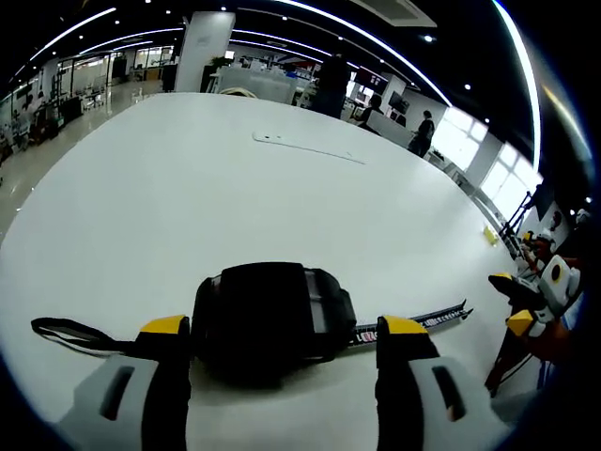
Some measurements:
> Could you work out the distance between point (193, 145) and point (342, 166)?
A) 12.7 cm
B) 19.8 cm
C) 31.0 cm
C
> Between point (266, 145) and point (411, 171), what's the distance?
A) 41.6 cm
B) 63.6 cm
B
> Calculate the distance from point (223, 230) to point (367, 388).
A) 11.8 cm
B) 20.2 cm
B
